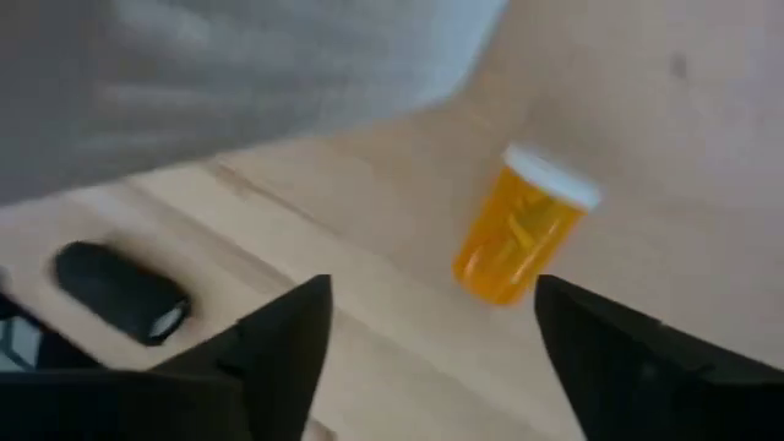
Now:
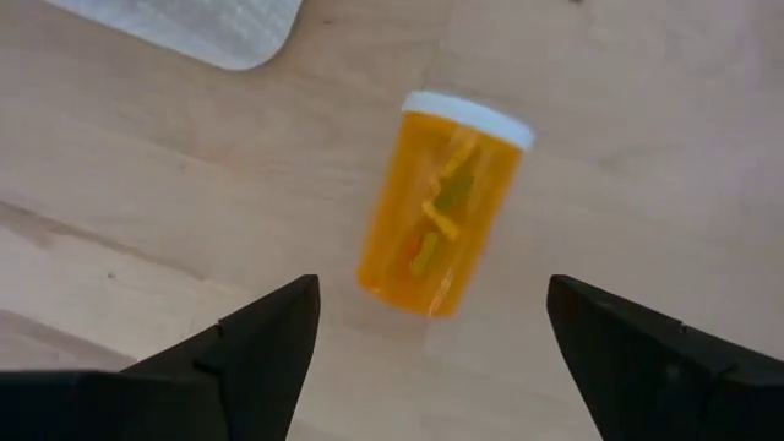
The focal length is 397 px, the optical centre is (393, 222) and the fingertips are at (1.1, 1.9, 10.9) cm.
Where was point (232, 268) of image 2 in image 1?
[363, 235]
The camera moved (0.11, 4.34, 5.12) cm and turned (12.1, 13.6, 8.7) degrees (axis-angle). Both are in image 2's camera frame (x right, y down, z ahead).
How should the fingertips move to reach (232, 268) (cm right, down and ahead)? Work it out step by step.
Match in image 1: (363, 235)
Lens distortion: small
Without the rotation = (363, 235) rotated by (-12.1, -13.6, -8.7) degrees = (271, 336)
Parallax in y = 336 − 268 = 68 px
Pixels from centre = 336 − 222 = 114 px
Depth = (focal length × move down − pixels from centre × move ahead) ÷ parallax = (397 × 4.34 − 114 × 5.12) ÷ 68 = (1722.98 − 583.68) ÷ 68 = 1139.3 ÷ 68 = 16.8 cm
Right of the camera = (x − centre x) × depth ÷ focal length = (232 − 393) × 16.8 ÷ 397 = -6.8 cm
Down from the camera = (y − centre y) × depth ÷ focal length = (268 − 222) × 16.8 ÷ 397 = 1.9 cm
From the fingertips = (right, down, depth) − fingertips = (-6.8, 1.9, 16.8) − (1.1, 1.9, 10.9) = (-7.9, 0.0, 5.9) cm
Between the fingers? no
